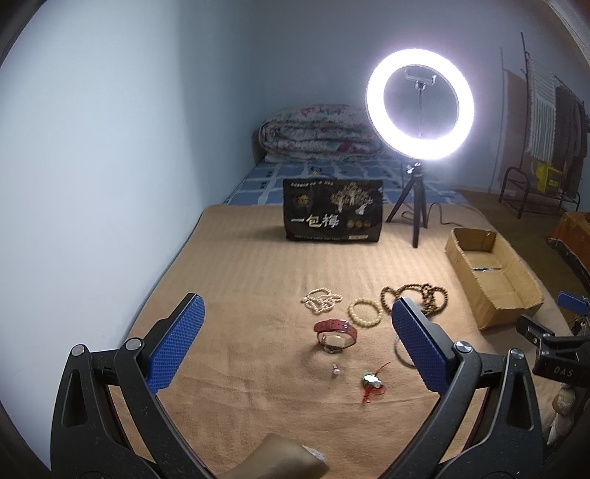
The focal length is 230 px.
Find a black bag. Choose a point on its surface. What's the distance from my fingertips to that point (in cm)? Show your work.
Where the fingertips would meet: at (295, 292), depth ≈ 13.1 cm
Black bag: at (320, 210), depth ≈ 52.8 cm
Forward = object depth - fingertip depth = 52.8 - 13.1 = 39.7 cm
Right of the fingertips ≈ 5.8 cm
Down from the fingertips ≈ -8.7 cm
Total distance = √(forward² + right² + down²) = √(39.7² + 5.8² + (-8.7)²) = 41.1 cm
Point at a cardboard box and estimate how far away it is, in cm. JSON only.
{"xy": [484, 253], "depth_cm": 44.1}
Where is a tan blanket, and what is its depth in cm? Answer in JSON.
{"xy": [254, 374], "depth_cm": 27.5}
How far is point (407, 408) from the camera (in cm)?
20.6
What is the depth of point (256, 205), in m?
0.727
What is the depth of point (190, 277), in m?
0.449
